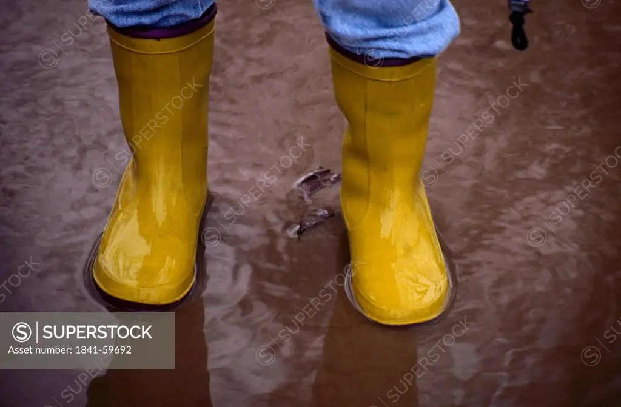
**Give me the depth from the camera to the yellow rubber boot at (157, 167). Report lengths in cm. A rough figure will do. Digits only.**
109

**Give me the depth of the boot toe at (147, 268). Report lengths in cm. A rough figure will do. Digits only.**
108

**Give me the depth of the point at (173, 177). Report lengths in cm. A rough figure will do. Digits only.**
110

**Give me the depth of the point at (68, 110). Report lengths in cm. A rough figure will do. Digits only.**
131

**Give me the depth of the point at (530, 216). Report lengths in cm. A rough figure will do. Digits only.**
120

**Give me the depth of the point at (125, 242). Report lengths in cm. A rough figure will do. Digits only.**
109

